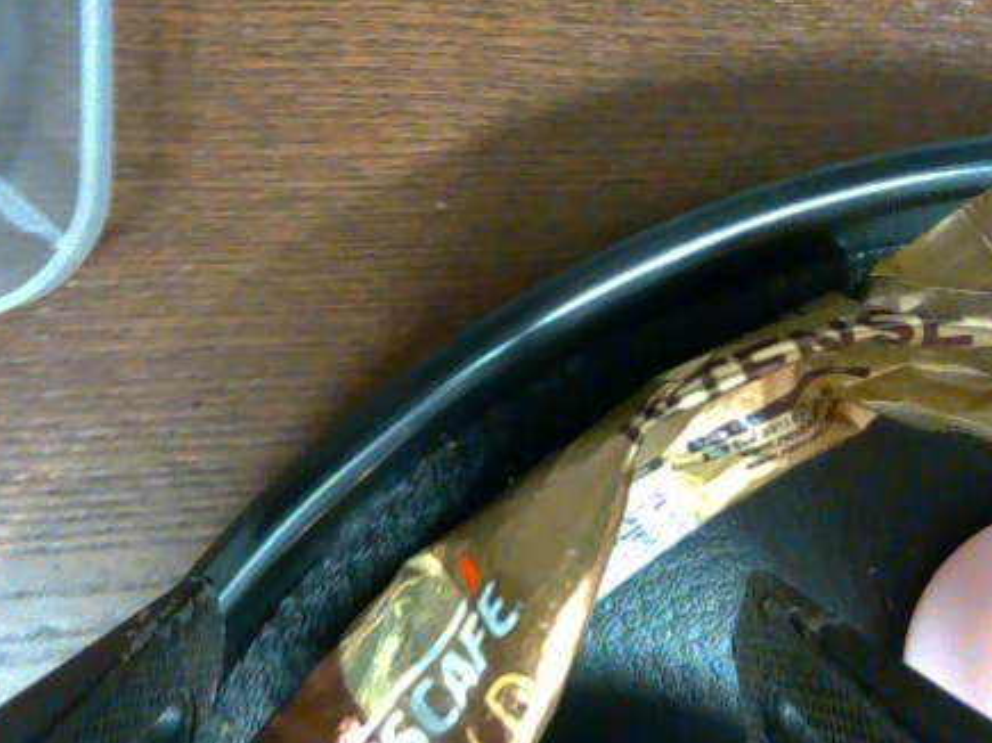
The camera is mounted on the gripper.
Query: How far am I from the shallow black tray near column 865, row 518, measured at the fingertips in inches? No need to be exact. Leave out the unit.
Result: 3
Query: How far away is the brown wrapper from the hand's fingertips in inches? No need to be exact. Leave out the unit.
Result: 3
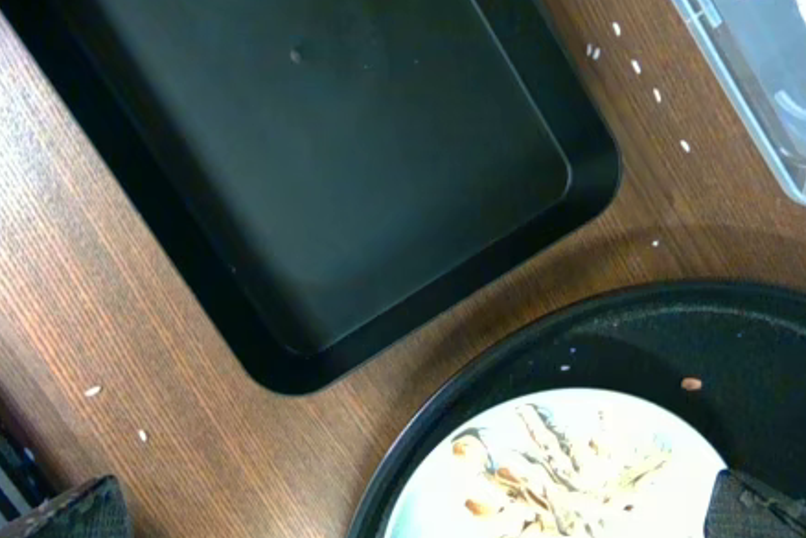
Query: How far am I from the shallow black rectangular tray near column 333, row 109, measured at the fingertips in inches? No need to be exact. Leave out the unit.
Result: 9
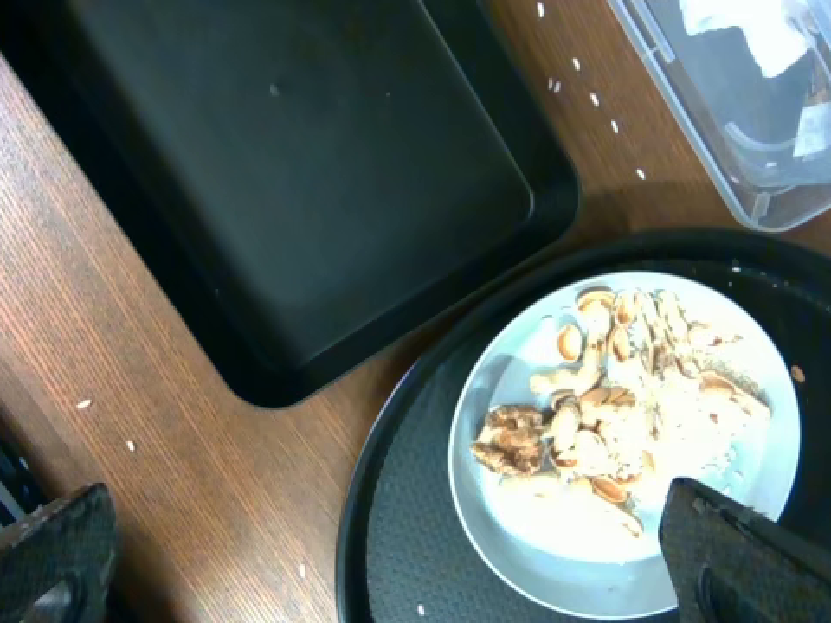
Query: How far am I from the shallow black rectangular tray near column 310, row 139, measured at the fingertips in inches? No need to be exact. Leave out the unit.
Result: 9
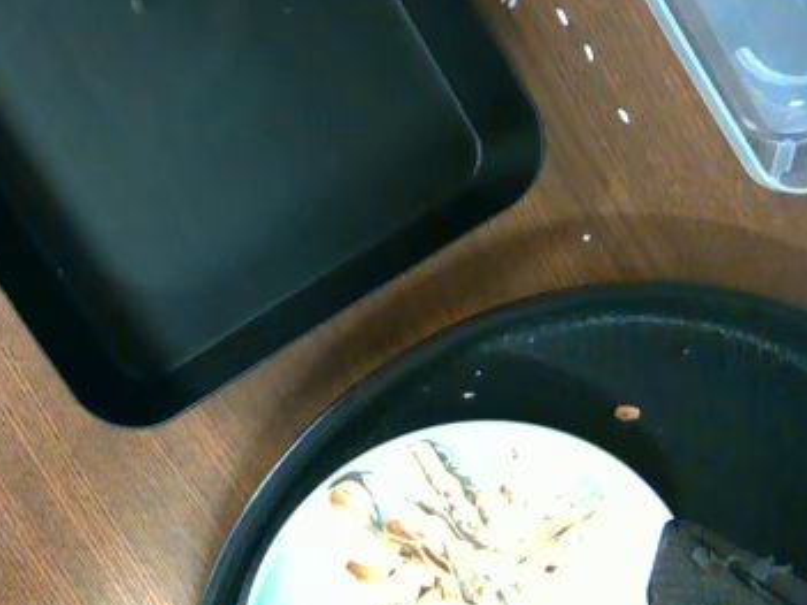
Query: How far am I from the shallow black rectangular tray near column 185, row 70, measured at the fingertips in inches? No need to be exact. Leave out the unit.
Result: 9
